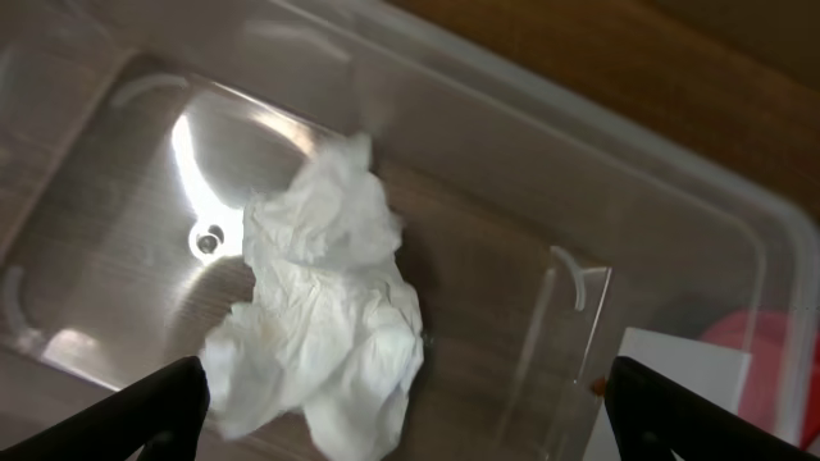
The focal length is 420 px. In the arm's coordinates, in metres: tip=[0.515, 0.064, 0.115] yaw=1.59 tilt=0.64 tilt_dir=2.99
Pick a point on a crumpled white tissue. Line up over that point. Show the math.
Crumpled white tissue: pixel (327, 307)
Going straight down, the gripper lands at: (383, 344)
Gap right in the image ≈ -0.025 m
Gap up in the image ≈ 0.015 m
Image right, in the arm's axes = (cos(yaw), sin(yaw)) = (cos(1.59), sin(1.59)) = (-0.019, 1.000)
Image up, in the arm's axes = (-sin(yaw), cos(yaw)) = (-1.000, -0.019)
Move = gap right × image right + gap up × image up = -0.025 × (-0.019, 1.000) + 0.015 × (-1.000, -0.019) = (-0.015, -0.025) m
Target = tip + move = (0.515, 0.064) + (-0.015, -0.025) = (0.500, 0.039) m
Length of the move = √((-0.015)² + (-0.025)²) = 0.029 m
Already lined up (within 0.02 m)? 0.029 ≥ 0.02, so no
